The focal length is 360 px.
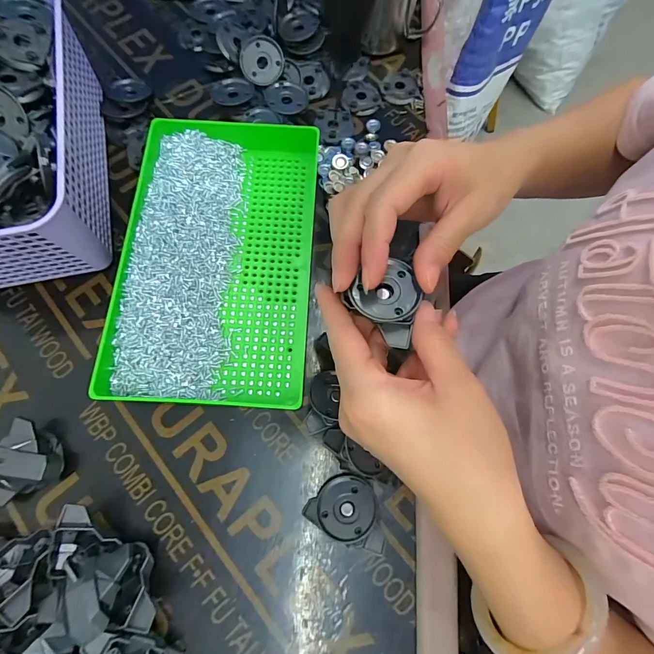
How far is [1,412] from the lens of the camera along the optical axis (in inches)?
10.97

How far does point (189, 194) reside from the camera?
0.298 metres

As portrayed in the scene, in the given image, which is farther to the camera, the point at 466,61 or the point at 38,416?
the point at 466,61

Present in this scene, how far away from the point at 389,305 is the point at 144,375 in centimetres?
18.5

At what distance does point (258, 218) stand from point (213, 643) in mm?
320

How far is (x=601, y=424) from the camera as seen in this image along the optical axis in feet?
0.613

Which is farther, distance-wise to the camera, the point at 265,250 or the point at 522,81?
the point at 522,81

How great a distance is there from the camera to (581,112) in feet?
0.907

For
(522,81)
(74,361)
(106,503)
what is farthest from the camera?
(522,81)

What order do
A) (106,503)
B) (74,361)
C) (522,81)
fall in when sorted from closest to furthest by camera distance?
(106,503) < (74,361) < (522,81)

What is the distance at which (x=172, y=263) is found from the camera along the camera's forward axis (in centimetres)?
27.7

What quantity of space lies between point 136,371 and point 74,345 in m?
0.079

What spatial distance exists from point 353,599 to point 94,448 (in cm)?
22.2

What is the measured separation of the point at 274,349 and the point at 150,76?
1.054 feet

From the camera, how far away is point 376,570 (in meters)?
0.255

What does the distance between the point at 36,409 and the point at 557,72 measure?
1.669 metres

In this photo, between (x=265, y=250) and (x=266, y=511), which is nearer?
(x=266, y=511)

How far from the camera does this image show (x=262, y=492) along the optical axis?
26.7 centimetres

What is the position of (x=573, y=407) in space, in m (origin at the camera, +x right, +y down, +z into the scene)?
(0.143, 0.046, 0.206)

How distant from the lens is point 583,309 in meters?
0.206

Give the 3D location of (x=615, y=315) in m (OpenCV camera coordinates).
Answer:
(0.154, -0.006, 0.190)

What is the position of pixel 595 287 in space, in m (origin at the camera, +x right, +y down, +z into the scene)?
(0.152, -0.023, 0.201)

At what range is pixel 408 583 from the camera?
0.254m
